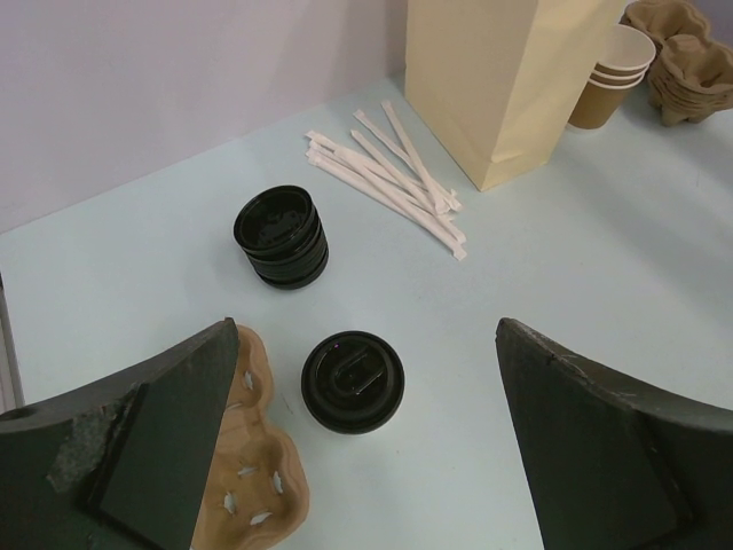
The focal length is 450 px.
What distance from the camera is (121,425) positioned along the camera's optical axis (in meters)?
0.082

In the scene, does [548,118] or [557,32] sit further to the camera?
[548,118]

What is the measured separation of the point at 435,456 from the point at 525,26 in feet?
1.341

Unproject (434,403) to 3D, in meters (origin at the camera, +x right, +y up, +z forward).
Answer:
(0.067, -0.130, 0.465)

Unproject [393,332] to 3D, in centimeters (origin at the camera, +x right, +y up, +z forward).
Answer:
(2.6, -6.1, 50.4)

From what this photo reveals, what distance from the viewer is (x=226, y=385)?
5.56 inches

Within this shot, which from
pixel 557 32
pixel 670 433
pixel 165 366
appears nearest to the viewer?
pixel 670 433

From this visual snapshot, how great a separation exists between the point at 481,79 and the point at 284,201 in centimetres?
25.3

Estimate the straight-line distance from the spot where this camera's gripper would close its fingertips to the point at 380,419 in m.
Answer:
0.241

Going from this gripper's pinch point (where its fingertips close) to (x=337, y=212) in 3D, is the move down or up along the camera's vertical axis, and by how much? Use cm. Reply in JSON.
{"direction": "up", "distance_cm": 10.4}

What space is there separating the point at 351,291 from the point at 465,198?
0.200 meters

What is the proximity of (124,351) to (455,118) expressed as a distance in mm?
486

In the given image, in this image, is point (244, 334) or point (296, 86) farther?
point (296, 86)

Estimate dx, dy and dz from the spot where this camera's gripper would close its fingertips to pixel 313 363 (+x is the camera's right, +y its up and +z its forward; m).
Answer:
(-0.047, -0.055, 0.235)

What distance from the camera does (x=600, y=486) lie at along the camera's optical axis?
83 millimetres

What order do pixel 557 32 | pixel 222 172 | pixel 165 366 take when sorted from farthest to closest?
1. pixel 222 172
2. pixel 557 32
3. pixel 165 366

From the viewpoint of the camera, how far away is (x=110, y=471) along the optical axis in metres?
0.078

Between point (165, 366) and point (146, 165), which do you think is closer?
point (165, 366)

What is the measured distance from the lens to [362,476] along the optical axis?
434 mm

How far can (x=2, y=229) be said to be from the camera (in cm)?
57.6

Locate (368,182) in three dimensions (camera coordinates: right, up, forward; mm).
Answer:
(-3, 128, 601)

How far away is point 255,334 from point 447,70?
382mm

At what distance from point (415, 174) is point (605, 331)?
0.305 metres

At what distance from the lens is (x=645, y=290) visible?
521 millimetres

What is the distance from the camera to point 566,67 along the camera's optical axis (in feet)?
1.505

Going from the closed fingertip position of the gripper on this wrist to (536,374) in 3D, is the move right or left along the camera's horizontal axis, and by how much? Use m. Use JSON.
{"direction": "right", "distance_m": 0.045}

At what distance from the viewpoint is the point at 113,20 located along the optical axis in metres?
0.461
